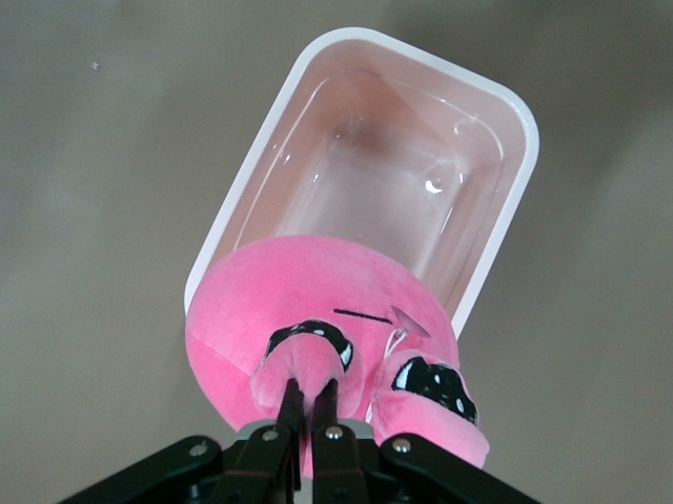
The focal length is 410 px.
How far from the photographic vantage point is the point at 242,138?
509 millimetres

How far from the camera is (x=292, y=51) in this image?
51.4 cm

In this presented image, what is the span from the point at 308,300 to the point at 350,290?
2.2 centimetres

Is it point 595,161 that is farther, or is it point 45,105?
point 45,105

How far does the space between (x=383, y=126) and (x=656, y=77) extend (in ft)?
1.12

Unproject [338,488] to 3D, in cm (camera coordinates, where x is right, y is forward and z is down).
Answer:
(0.0, 8.7, 5.1)

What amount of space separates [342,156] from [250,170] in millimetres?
169

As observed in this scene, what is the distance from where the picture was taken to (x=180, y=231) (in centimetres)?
50.5

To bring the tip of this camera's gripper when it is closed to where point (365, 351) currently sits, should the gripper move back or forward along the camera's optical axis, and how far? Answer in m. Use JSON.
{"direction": "forward", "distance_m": 0.020}

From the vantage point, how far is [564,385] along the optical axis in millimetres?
474

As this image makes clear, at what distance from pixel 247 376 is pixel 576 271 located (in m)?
0.44

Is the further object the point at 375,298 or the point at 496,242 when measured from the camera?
the point at 496,242

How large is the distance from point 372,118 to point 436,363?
0.38 m

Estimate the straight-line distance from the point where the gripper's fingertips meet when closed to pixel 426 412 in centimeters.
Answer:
4.6

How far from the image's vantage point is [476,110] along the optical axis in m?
0.40

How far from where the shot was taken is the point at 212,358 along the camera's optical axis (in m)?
0.20

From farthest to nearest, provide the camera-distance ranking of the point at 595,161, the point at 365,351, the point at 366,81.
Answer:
the point at 595,161 > the point at 366,81 > the point at 365,351

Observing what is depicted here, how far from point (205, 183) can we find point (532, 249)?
0.41m

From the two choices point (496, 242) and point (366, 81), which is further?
point (366, 81)

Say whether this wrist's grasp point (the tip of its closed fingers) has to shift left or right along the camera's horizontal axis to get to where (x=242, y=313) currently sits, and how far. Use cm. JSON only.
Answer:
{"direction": "left", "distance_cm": 3.7}

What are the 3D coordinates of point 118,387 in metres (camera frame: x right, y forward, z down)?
(-0.271, 0.495, 0.165)

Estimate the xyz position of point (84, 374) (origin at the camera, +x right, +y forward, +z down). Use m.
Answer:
(-0.314, 0.498, 0.149)

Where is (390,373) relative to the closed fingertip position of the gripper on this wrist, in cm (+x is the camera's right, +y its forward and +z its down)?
(3.3, 1.3, -0.8)

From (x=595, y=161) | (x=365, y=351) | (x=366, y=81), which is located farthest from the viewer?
(x=595, y=161)

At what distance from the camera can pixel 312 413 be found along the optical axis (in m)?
0.14

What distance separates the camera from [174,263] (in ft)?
1.65

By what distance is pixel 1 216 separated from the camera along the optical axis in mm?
515
